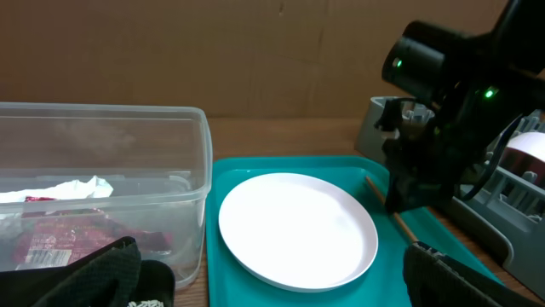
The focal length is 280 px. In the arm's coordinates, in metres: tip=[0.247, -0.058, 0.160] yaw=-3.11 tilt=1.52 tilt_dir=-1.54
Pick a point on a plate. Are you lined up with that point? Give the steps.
Plate: pixel (298, 229)
Spot straight below the gripper: below the picture
Offset right in the picture: about 0.053 m
Offset up in the picture: about 0.181 m
Picture right, in the arm's axes = (cos(yaw), sin(yaw)) = (cos(-3.11), sin(-3.11)) = (-1.000, -0.032)
Picture up, in the arm's axes = (-sin(yaw), cos(yaw)) = (0.032, -1.000)
Move = offset right * picture right + offset up * picture up = 0.053 * (-1.000, -0.032) + 0.181 * (0.032, -1.000) = (-0.047, -0.183) m
Goal = tip + move = (0.247, -0.058) + (-0.047, -0.183) = (0.200, -0.241) m
Length of the move = sqrt((-0.047)^2 + (-0.183)^2) = 0.189 m
Lined up (within 0.02 m)? 0.189 >= 0.02, so no
